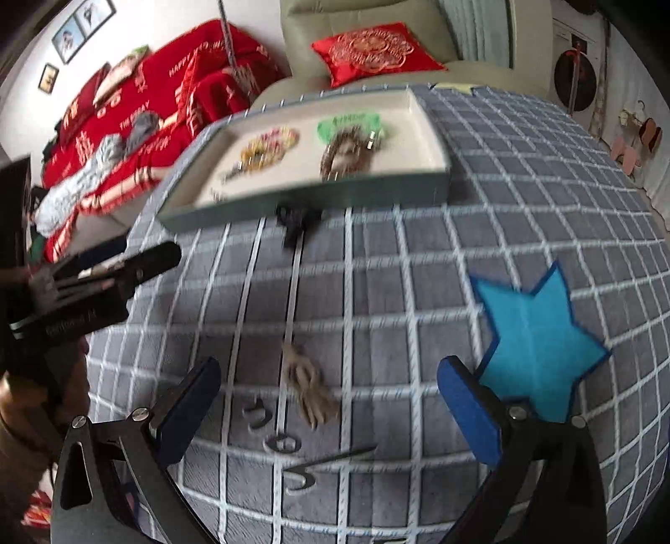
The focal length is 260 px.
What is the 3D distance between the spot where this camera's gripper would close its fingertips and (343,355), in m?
0.023

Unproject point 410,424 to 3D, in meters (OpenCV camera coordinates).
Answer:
(0.045, 0.076, 0.121)

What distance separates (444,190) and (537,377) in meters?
0.148

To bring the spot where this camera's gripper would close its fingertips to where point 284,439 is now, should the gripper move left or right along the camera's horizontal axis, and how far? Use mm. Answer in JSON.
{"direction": "left", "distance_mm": 27}

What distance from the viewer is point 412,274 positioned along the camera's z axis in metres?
0.165

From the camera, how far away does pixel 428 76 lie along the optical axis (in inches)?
21.86

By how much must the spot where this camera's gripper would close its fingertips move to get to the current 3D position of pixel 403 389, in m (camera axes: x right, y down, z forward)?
(0.041, 0.022, 0.002)

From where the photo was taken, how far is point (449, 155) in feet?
0.714

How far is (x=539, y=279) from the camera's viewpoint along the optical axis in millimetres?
137

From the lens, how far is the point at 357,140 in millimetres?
226

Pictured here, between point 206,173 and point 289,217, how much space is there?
20.5cm

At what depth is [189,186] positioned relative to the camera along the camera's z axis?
0.914 ft

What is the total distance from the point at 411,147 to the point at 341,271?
0.166 metres

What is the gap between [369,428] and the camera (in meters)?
0.125

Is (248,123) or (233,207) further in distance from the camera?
(248,123)

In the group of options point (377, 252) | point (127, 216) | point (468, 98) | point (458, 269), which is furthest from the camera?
point (127, 216)

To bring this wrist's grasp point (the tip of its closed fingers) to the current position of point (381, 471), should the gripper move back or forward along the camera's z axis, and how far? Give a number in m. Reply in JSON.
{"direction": "back", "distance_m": 0.018}

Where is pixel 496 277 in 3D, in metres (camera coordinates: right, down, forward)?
(0.114, -0.006, 0.148)

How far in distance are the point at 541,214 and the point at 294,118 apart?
0.337 metres

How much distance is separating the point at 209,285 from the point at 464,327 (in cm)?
19.6

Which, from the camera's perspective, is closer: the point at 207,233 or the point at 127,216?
the point at 207,233

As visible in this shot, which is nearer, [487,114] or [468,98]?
[487,114]

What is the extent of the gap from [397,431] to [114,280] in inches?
6.70

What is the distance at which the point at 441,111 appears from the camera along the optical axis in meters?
0.272

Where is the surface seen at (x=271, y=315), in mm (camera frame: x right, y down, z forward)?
(-39, 20, 175)

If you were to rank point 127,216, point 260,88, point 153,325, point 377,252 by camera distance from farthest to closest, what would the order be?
point 127,216 → point 260,88 → point 153,325 → point 377,252

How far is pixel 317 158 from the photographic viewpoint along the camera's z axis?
252mm
